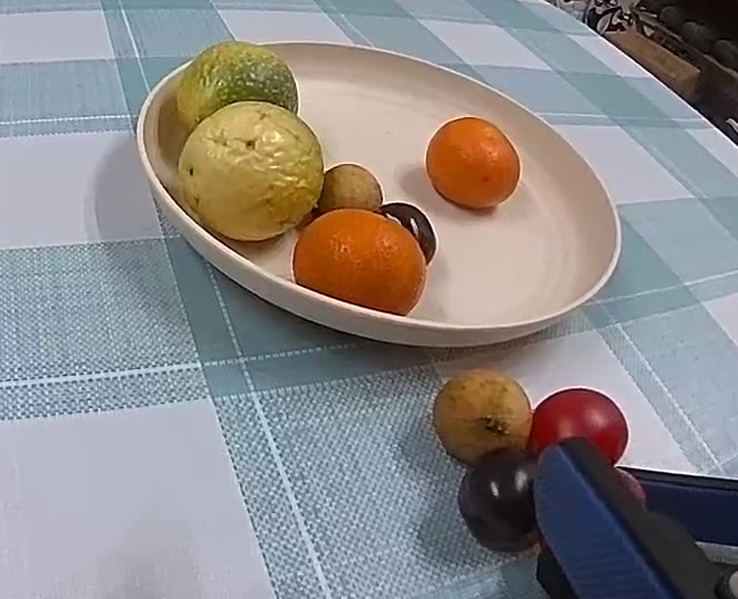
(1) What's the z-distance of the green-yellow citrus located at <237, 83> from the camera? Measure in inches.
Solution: roughly 11.1 inches
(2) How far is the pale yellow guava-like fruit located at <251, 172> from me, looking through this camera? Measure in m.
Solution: roughly 0.242 meters
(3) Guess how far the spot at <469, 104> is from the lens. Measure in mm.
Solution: roughly 389 millimeters
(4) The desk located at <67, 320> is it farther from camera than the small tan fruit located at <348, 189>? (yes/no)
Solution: no
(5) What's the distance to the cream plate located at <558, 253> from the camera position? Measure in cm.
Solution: roughly 32.9 centimeters
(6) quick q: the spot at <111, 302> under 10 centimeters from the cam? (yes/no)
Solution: no
